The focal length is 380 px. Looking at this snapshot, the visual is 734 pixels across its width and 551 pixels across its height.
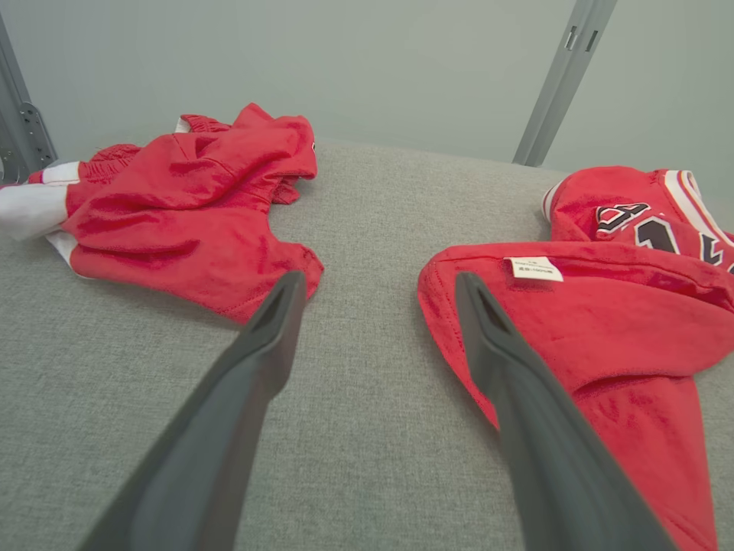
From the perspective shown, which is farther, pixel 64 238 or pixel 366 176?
pixel 366 176

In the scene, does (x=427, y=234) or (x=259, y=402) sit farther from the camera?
(x=427, y=234)

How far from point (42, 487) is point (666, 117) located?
1.026 meters

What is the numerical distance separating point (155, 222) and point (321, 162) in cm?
18.4

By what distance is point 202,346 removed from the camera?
0.202 metres

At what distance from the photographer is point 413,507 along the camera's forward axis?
16.5 cm

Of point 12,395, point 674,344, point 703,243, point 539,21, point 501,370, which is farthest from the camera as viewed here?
point 539,21

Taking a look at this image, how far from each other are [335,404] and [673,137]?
3.079 feet

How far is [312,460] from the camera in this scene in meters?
0.172

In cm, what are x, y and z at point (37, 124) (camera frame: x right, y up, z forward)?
(-65.7, 30.0, 70.5)

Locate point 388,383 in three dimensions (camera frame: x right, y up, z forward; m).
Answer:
(0.012, -0.057, 0.201)

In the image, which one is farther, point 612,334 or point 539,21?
point 539,21

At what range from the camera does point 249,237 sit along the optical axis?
24.5 cm

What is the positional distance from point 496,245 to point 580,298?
0.056 metres

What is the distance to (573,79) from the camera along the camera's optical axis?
676 mm

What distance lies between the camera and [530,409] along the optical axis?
0.224ft

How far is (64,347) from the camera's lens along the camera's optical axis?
19.2cm

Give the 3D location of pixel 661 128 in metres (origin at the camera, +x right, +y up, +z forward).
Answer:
(0.611, 0.303, 0.739)

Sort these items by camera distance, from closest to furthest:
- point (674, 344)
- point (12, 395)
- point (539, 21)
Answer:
point (12, 395) < point (674, 344) < point (539, 21)

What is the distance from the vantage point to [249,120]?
34.4 cm

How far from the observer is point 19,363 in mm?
183

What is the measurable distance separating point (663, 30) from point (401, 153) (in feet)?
1.964

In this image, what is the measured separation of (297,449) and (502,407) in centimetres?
12.7
